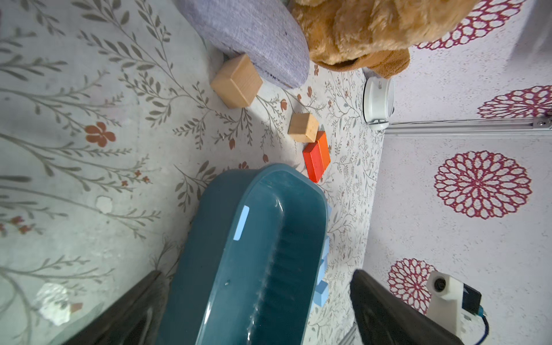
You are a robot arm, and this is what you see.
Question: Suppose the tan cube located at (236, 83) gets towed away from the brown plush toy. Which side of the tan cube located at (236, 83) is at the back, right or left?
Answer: right

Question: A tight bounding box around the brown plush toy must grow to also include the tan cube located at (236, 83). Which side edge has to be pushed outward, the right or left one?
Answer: left

